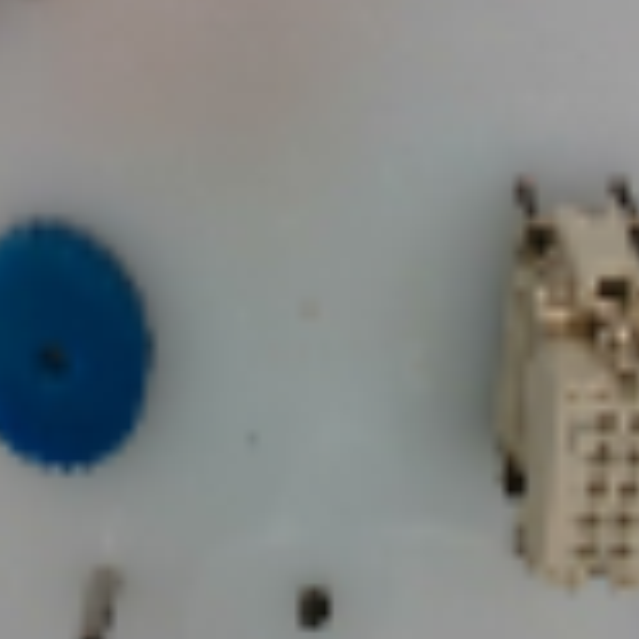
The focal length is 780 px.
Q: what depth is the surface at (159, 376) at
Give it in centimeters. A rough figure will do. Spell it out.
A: Thirty centimetres
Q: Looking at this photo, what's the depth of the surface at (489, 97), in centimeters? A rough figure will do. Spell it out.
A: Twenty-five centimetres
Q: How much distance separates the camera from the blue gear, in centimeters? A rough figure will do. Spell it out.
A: Twenty-nine centimetres
